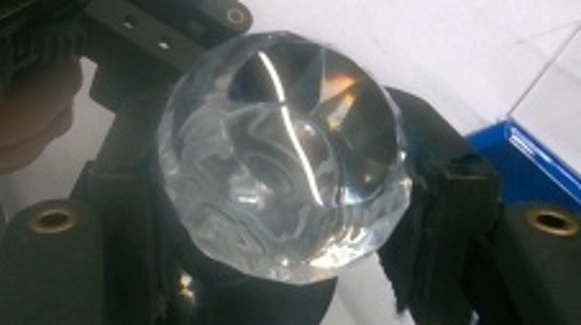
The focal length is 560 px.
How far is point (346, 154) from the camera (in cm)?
8.0
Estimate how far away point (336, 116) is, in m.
0.083
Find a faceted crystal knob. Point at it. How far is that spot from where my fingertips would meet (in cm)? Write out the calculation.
Where the fingertips would meet: at (268, 147), depth: about 11.2 cm
Faceted crystal knob: at (280, 131), depth: about 8.0 cm
Forward = object depth - fingertip depth = 8.0 - 11.2 = -3.2 cm
Right of the fingertips: about -0.1 cm
Down from the fingertips: about -0.4 cm
Total distance = sqrt(forward^2 + right^2 + down^2) = sqrt((-3.2)^2 + (-0.1)^2 + (-0.4)^2) = 3.2 cm
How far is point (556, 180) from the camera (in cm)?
24.0
